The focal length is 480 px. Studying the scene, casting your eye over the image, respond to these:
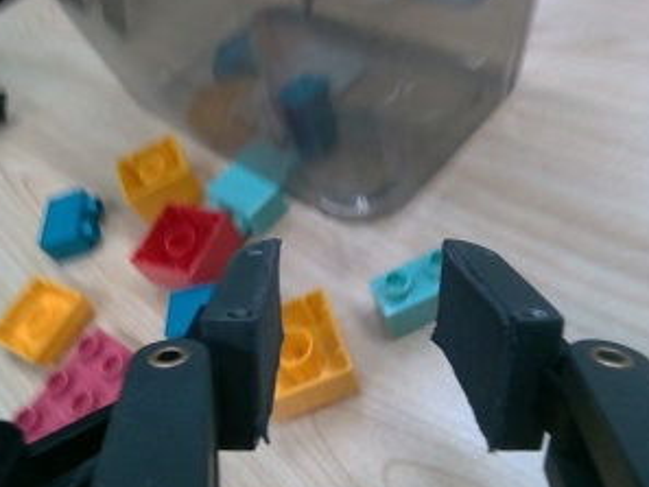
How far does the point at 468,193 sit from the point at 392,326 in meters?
0.072

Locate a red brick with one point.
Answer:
(184,241)

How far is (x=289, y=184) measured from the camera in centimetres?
19.7

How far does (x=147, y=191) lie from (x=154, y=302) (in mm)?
50

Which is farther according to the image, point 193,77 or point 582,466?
point 193,77

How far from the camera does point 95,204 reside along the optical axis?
232 mm

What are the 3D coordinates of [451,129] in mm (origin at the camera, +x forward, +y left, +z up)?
(192, -51, 46)

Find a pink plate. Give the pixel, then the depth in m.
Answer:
(77,378), 0.178 m

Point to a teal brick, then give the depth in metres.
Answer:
(405, 289), 0.152 metres

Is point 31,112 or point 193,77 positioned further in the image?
point 31,112

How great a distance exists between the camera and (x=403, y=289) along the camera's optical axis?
6.01 inches

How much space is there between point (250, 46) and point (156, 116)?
6.31 inches

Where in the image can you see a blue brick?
(73, 223)

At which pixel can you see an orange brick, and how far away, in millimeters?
[311, 352], 149 millimeters

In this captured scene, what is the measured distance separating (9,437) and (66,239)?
0.603 feet

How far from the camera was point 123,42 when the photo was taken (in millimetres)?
211

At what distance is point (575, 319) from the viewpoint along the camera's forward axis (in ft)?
0.516

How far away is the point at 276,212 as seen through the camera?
0.209m

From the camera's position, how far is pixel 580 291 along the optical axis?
0.533ft

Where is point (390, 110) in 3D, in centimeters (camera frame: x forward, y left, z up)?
(15.1, -2.1, 4.2)

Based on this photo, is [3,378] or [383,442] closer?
[383,442]

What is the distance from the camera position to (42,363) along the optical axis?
0.188 m
